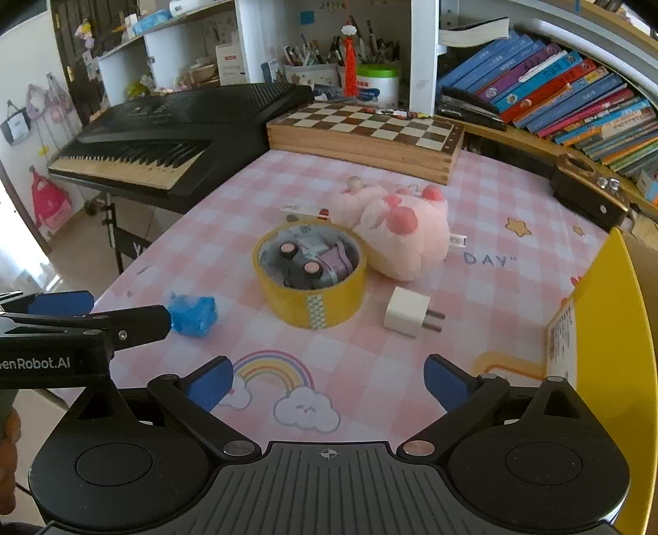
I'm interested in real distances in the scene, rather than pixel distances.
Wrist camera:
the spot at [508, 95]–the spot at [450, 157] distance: 25.0cm
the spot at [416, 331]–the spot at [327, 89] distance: 61.2cm
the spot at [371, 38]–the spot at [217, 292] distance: 66.6cm
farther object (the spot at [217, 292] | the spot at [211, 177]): the spot at [211, 177]
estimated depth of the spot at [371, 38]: 53.8cm
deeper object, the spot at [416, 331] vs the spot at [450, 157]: the spot at [450, 157]
